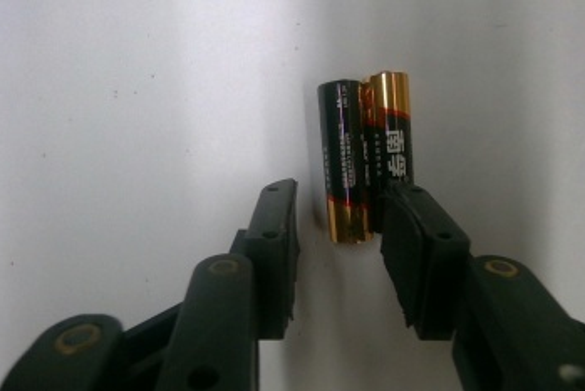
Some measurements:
Q: I want to know how far the black-and-copper battery at <337, 93> is from the camera.
A: 108 millimeters
Q: To grasp the black-and-copper battery at <337, 93>, what opening width is needed?
A: 12 millimeters
Q: How long is the black-and-copper battery at <337, 93> physically?
A: 49 millimeters
